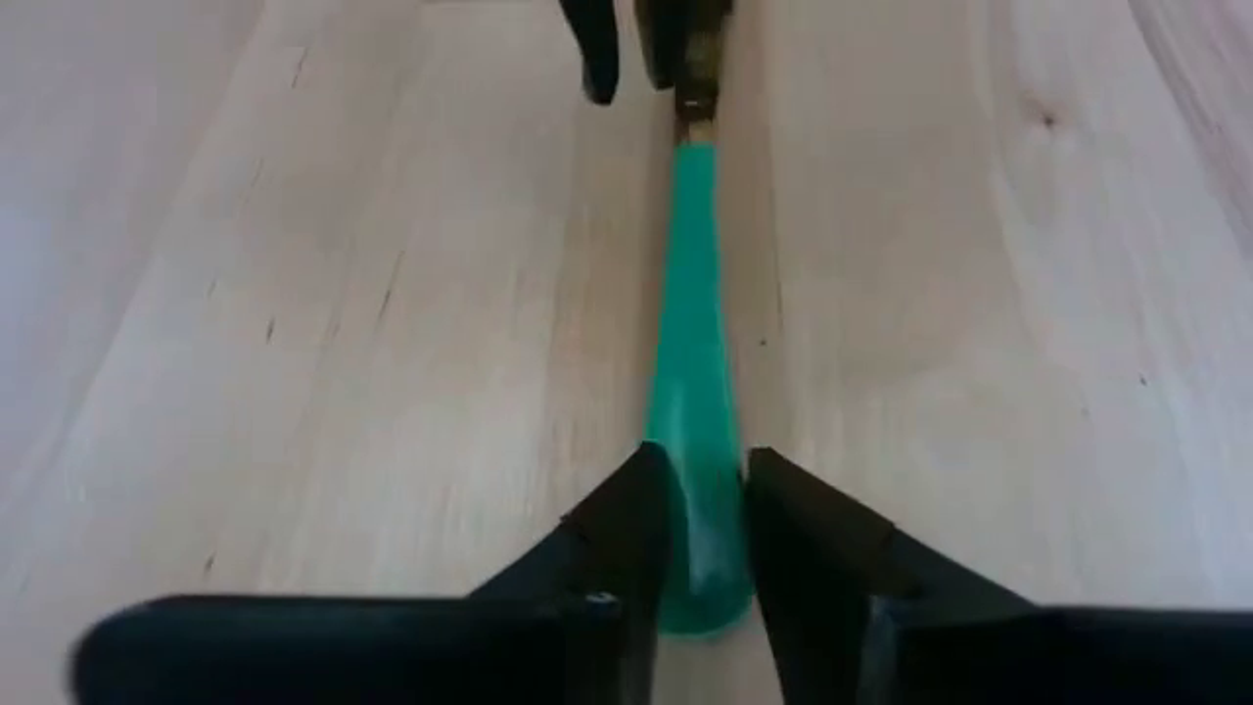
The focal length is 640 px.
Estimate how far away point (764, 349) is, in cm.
10.5
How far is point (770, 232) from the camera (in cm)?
11.3
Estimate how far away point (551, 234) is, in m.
0.117
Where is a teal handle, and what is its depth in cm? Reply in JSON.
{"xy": [707, 596], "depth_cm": 9.0}
